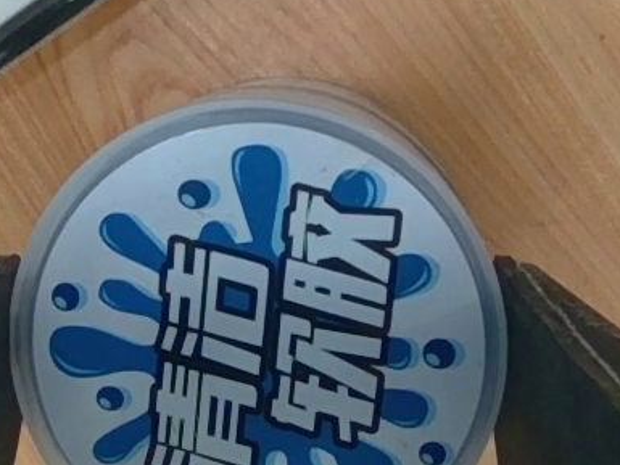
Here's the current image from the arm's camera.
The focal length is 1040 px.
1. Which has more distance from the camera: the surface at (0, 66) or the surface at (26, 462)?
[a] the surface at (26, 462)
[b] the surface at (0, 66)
a
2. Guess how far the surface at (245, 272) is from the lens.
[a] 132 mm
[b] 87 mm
a
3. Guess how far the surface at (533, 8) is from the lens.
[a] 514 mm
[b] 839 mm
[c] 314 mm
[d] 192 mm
d
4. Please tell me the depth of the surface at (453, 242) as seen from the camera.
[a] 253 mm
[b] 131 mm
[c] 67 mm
b
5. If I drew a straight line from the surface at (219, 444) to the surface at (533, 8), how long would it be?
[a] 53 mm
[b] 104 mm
b
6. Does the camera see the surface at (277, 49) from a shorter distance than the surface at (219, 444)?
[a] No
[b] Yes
a
